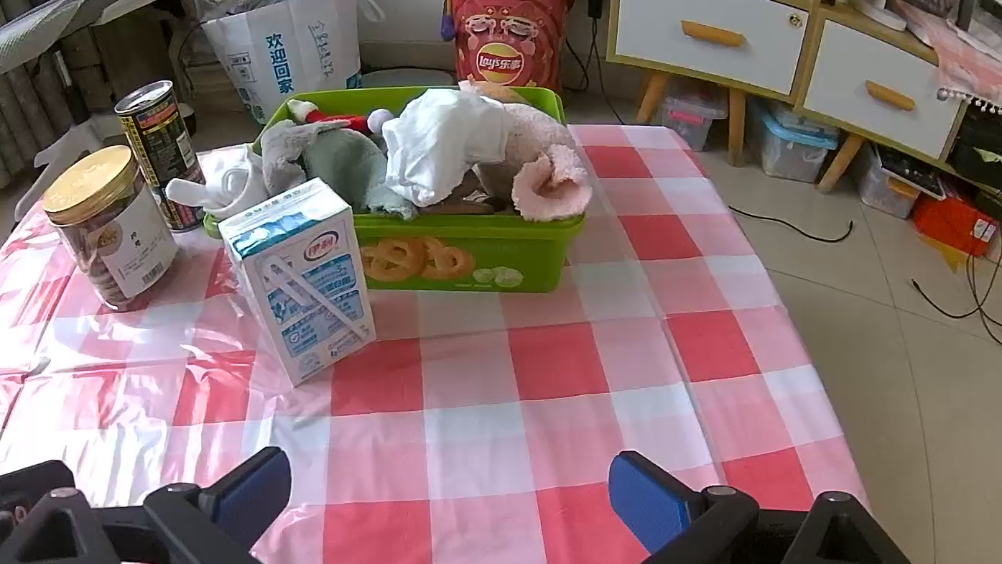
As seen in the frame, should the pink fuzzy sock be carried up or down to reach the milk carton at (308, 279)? down
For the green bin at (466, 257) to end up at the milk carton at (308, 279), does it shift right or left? left
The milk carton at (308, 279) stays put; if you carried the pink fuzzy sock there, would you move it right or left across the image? left
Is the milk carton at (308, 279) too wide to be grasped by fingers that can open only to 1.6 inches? yes
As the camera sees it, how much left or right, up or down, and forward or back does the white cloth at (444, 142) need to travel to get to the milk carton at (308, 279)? 2.8 inches to the left, 2.9 inches down and 0.2 inches back
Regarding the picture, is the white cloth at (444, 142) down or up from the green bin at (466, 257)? up
